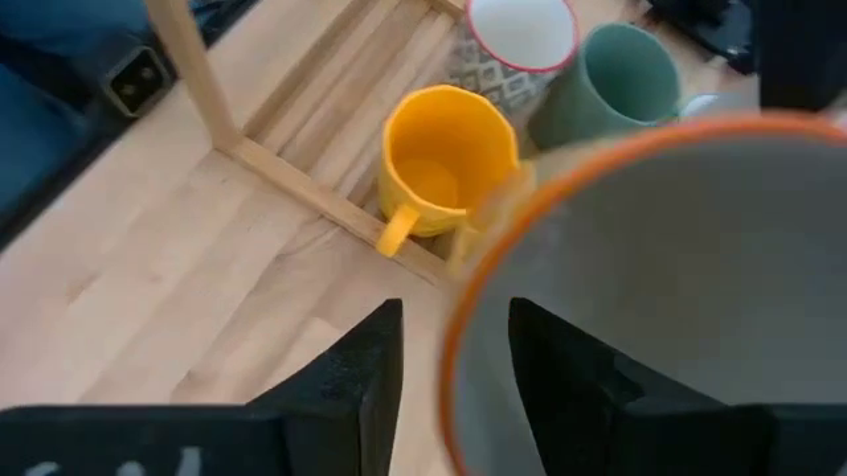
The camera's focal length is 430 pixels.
Which lies at a greater distance from the gripper's fingertips, the green mug at x=616, y=79 or the patterned white mug at x=522, y=27?
=> The green mug
In comparison with the yellow mug at x=444, y=167, is the green mug at x=616, y=79 positioned left or right in the photo?
=> Right
On screen, is the green mug at x=616, y=79 positioned down or up compared with the yellow mug at x=444, y=167?
=> Up
